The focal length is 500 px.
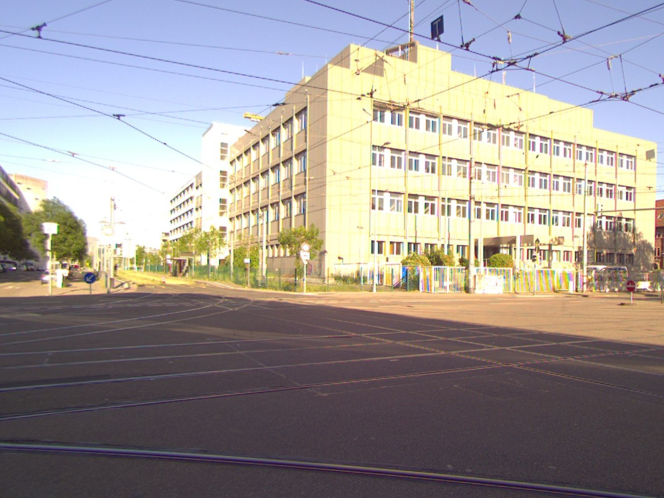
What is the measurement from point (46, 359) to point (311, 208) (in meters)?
45.5

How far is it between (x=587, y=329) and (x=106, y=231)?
92.2ft

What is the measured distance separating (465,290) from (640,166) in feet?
184

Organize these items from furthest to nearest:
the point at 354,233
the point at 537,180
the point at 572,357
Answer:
1. the point at 537,180
2. the point at 354,233
3. the point at 572,357

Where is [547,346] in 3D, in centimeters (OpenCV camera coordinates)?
(454, 198, 1013)

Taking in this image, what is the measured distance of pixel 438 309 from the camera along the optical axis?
20414 mm

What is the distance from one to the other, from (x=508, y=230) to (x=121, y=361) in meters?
60.4

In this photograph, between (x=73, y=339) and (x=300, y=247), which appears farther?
(x=300, y=247)

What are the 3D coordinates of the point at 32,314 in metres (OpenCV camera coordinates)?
(-11.01, 2.34, 19.30)

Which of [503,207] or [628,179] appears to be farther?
[628,179]

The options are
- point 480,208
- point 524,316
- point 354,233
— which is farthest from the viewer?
point 480,208

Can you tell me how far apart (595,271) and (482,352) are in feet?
134

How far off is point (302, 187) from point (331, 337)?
45.4 metres

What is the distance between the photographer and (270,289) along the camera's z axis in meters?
42.9

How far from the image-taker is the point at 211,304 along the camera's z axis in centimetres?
2391

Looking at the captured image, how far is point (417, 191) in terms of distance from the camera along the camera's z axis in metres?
57.0

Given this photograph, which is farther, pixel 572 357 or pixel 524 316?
pixel 524 316

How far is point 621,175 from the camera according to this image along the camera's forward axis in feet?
241

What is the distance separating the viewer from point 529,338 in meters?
11.6

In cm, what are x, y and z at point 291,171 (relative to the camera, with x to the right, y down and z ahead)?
(-476, -880, 6028)

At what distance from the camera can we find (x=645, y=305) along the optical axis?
2305 cm

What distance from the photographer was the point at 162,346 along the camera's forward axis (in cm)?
1081

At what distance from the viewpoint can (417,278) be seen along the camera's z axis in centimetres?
3775
